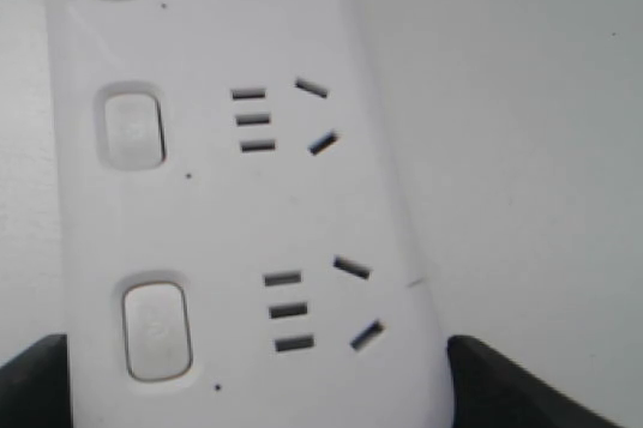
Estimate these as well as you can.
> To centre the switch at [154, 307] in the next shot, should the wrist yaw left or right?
Left
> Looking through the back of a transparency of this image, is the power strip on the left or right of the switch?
Left
